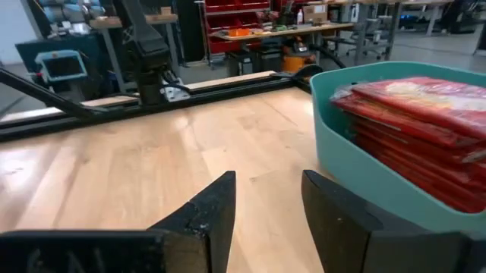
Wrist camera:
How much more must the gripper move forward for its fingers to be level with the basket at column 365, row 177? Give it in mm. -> 120
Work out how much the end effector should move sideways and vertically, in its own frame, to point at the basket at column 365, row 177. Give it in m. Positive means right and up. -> (+0.111, -0.068)
